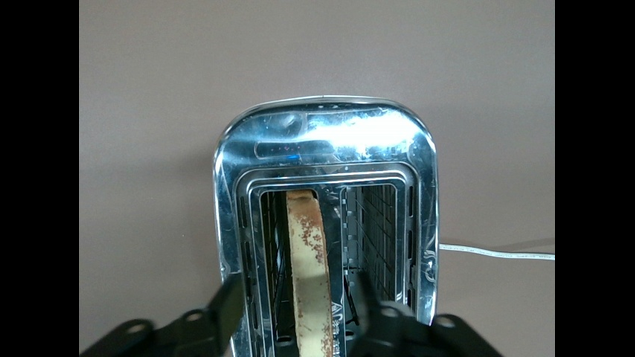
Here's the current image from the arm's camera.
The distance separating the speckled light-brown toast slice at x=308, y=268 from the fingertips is 1 cm.
